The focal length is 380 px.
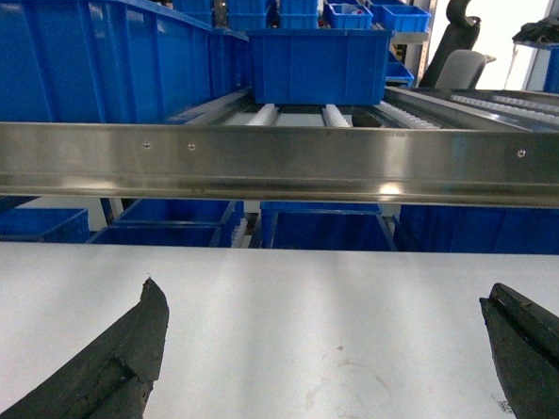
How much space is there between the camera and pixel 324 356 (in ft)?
1.293

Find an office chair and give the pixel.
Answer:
[460, 40]

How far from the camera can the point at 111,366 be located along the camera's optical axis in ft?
0.238

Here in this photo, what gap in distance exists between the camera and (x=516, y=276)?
1.678 ft

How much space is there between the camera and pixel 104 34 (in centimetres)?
45.4

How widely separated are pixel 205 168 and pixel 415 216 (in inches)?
25.72

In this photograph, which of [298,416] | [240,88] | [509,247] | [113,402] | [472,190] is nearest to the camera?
[113,402]

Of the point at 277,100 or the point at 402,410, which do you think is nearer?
the point at 402,410

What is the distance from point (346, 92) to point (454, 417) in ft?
2.486

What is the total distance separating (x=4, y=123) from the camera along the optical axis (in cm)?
47.7

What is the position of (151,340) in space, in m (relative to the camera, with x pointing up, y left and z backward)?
(-0.030, 0.029, -0.088)

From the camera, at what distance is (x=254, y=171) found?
19.71 inches

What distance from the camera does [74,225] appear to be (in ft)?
4.410

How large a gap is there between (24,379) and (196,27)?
657 millimetres

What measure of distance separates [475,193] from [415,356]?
238 millimetres

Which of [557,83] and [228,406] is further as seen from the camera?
[557,83]

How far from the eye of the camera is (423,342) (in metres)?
0.409

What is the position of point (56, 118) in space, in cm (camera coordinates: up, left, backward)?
(11.7, 28.5, -49.6)
